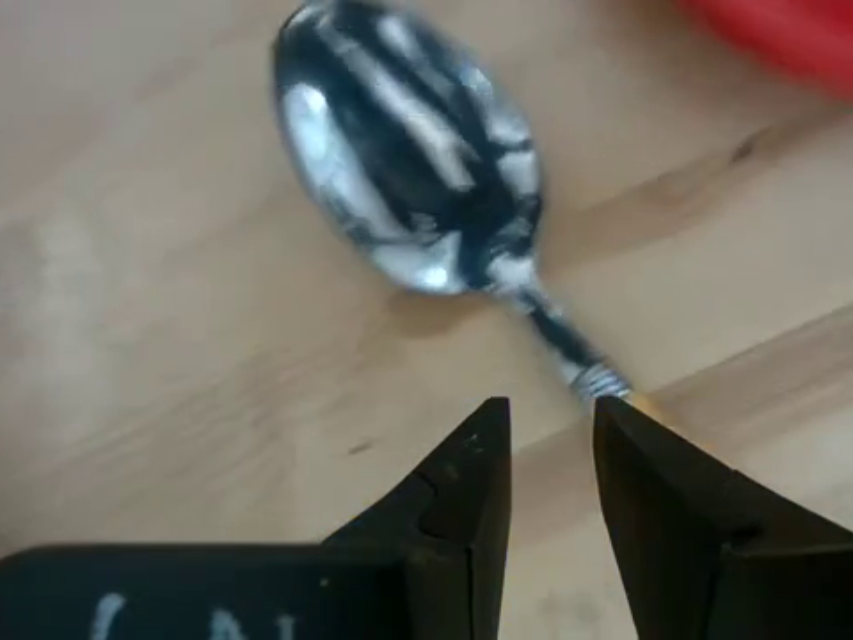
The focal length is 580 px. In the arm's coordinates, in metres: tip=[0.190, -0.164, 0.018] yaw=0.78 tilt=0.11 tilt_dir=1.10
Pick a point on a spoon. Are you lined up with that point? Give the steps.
Spoon: at (406, 130)
Where the gripper would land: (521, 358)
Offset right in the picture ≈ -0.026 m
Offset up in the picture ≈ 0.054 m
Picture right, in the arm's axes = (cos(yaw), sin(yaw)) = (cos(0.78), sin(0.78)) = (0.711, 0.703)
Picture up, in the arm's axes = (-sin(yaw), cos(yaw)) = (-0.703, 0.711)
Move = offset right × picture right + offset up × picture up = -0.026 × (0.711, 0.703) + 0.054 × (-0.703, 0.711) = (-0.056, 0.020) m
New position = tip + move = (0.190, -0.164) + (-0.056, 0.020) = (0.134, -0.144) m
Distance to move = √((-0.056)² + 0.020²) = 0.059 m
Lined up (within 0.02 m)? 0.059 ≥ 0.02, so no
